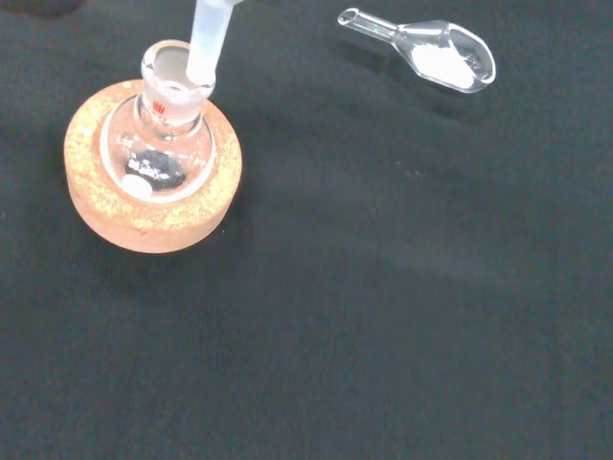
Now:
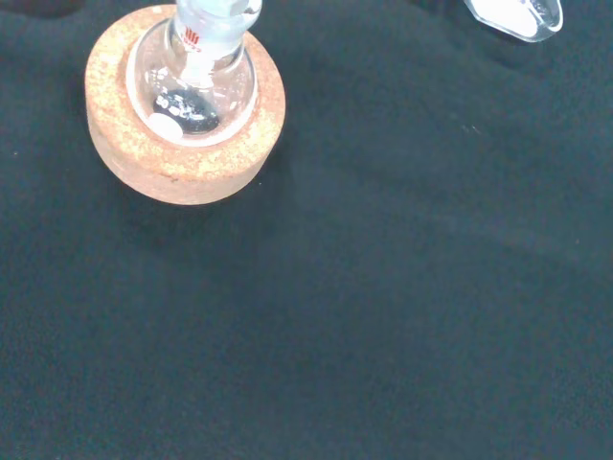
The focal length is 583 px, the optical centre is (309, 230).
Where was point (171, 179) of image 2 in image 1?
[141, 232]
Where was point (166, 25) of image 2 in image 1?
[135, 99]
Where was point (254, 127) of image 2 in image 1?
[214, 184]
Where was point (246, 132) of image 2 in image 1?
[207, 188]
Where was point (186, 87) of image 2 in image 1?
[154, 151]
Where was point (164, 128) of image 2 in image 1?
[134, 188]
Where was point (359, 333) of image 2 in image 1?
[314, 362]
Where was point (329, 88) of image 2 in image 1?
[285, 143]
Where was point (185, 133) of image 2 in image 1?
[154, 191]
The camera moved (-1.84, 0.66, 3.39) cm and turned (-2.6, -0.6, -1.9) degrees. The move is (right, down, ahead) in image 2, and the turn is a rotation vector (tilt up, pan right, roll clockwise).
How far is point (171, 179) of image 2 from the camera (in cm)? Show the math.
Match in image 1: (141, 232)
Lens distortion: small
With the camera's turn undone = (141, 232) rotated by (2.6, 0.6, 1.9) degrees = (148, 200)
Shift in x = 148 - 171 = -23 px
Pixels from centre = 148 - 309 = -161 px
Depth = (focal length * move right - pixels from centre * move ahead) / shift = (583 * (-1.84) - (-161) * 3.39) / (-23) = (-1072.72 - (-545.79)) / (-23) = -526.93 / (-23) = 22.9 cm
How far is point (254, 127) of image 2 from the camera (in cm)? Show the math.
Match in image 1: (214, 184)
Lens distortion: small
With the camera's turn undone = (214, 184) rotated by (2.6, 0.6, 1.9) degrees = (222, 154)
Shift in x = 222 - 254 = -32 px
Pixels from centre = 222 - 309 = -87 px
Depth = (focal length * move right - pixels from centre * move ahead) / shift = (583 * (-1.84) - (-87) * 3.39) / (-32) = (-1072.72 - (-294.93)) / (-32) = -777.79 / (-32) = 24.3 cm
